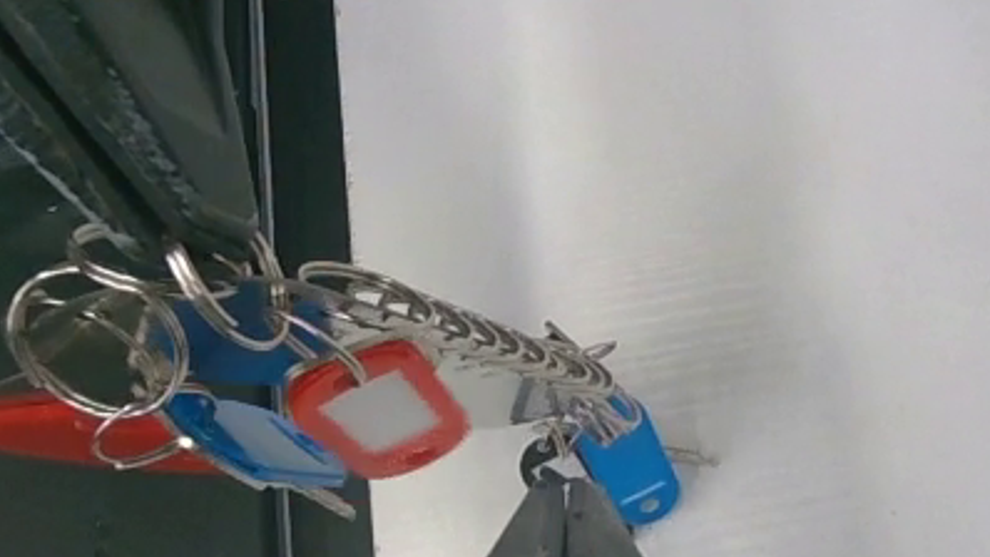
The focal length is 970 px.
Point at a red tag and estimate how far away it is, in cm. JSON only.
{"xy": [391, 423], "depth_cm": 14.4}
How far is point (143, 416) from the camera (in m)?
0.137
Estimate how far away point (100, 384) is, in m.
0.140
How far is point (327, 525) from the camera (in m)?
0.326
